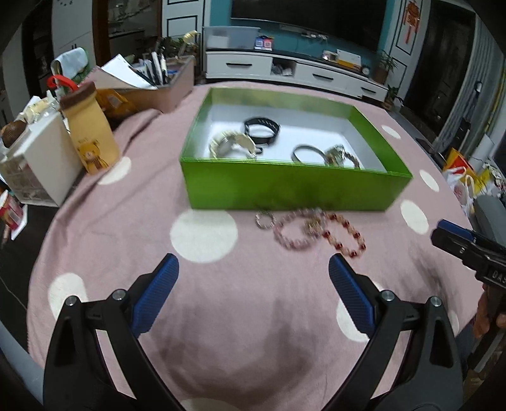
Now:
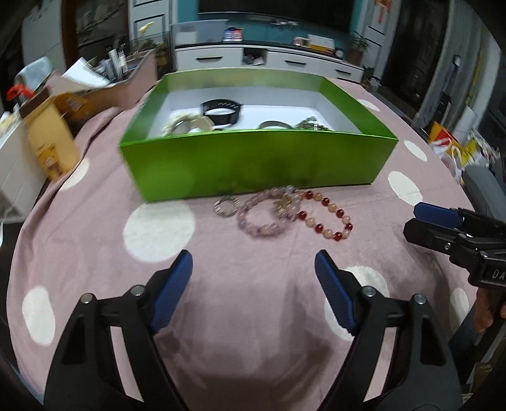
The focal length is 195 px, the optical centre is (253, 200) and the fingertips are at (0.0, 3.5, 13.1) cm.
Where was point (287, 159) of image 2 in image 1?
[318, 185]
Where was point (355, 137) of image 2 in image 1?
[378, 174]
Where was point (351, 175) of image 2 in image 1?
[369, 202]
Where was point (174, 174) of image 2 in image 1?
[221, 188]
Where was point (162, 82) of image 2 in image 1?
[207, 96]
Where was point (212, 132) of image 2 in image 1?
[257, 158]
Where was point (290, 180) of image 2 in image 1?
[318, 203]
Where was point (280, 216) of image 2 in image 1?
[309, 234]
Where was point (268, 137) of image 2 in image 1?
[304, 169]
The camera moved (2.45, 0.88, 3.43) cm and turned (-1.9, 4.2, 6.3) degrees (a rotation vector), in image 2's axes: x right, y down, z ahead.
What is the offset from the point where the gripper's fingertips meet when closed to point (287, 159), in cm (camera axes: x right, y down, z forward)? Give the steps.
Same point in image 1: (318, 185)
Lens distortion: too large to triangulate
Estimated depth ≈ 16.6 cm
Right of the camera ≈ 3.0 cm
Down from the camera ≈ -3.6 cm
Offset = (right, down, depth) - fingertips = (3.0, -3.6, 16.6) - (0.0, 3.5, 13.1) = (3.0, -7.1, 3.5) cm
Between the fingers? no
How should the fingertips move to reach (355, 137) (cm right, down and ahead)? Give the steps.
Same point in image 1: (378, 174)
Lens distortion: too large to triangulate
Estimated depth ≈ 15.5 cm
Right of the camera ≈ 9.5 cm
Down from the camera ≈ -5.8 cm
Offset = (right, down, depth) - fingertips = (9.5, -5.8, 15.5) - (0.0, 3.5, 13.1) = (9.5, -9.3, 2.4) cm
Between the fingers? no
